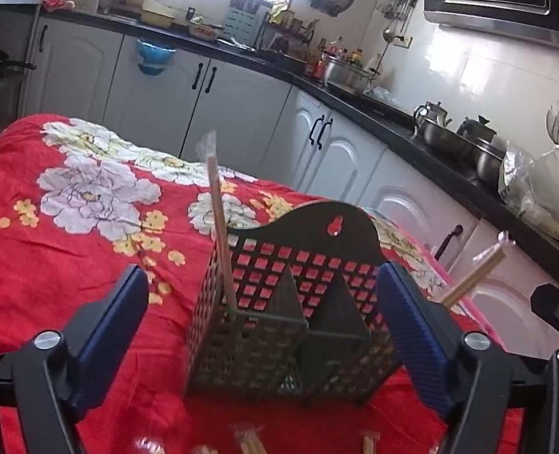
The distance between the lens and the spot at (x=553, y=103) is 0.90 m.
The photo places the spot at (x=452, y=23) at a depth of 1.30 m.
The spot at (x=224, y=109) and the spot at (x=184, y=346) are 1.44 m apart.
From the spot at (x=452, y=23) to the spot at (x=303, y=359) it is 1.67 m.
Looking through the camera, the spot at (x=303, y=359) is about 0.25 m away.
